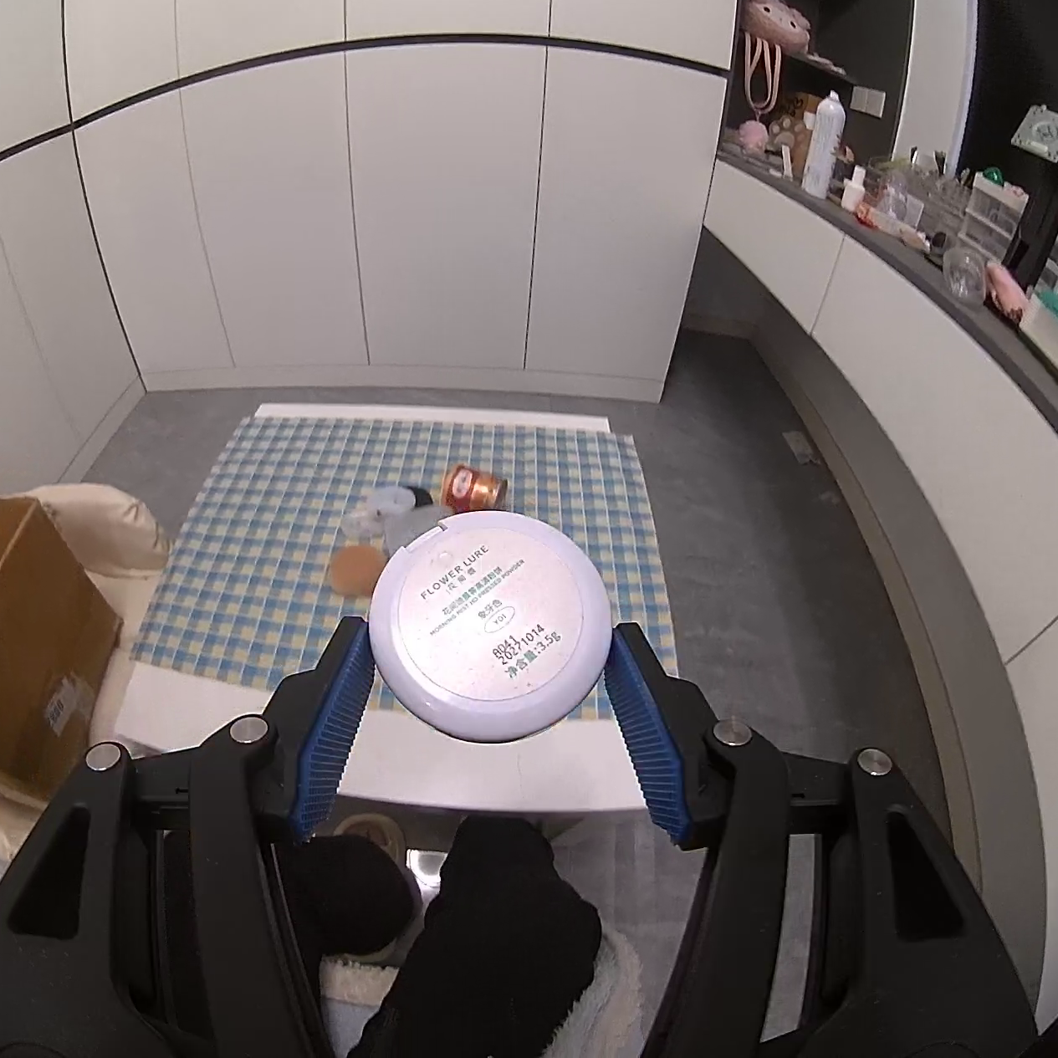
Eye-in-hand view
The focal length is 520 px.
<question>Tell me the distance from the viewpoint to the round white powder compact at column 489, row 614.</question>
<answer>11.1 centimeters</answer>
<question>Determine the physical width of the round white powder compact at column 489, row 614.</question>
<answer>5.3 centimeters</answer>
